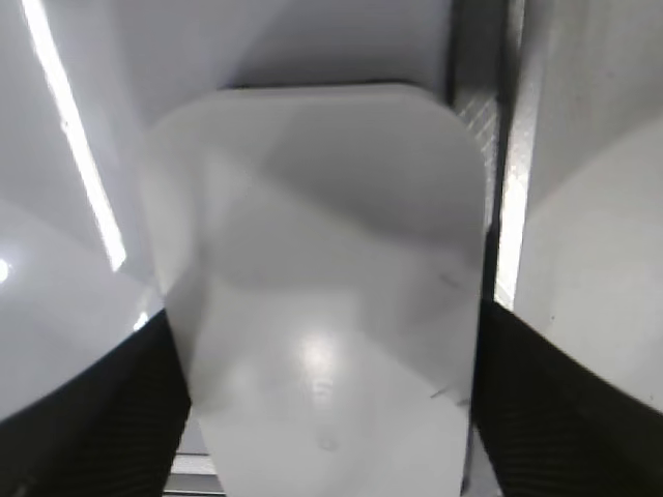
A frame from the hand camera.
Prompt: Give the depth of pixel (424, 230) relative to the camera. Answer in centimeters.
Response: Pixel (424, 230) appears at a camera distance of 9.2 cm.

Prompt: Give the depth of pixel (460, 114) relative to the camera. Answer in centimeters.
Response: Pixel (460, 114) appears at a camera distance of 10.7 cm.

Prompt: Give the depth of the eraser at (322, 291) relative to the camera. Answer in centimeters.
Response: The eraser at (322, 291) appears at a camera distance of 9.8 cm.

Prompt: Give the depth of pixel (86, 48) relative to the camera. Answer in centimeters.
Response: Pixel (86, 48) appears at a camera distance of 10.5 cm.

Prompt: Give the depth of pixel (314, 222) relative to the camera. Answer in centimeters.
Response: Pixel (314, 222) appears at a camera distance of 9.2 cm.

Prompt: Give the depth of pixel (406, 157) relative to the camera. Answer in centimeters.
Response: Pixel (406, 157) appears at a camera distance of 8.7 cm.

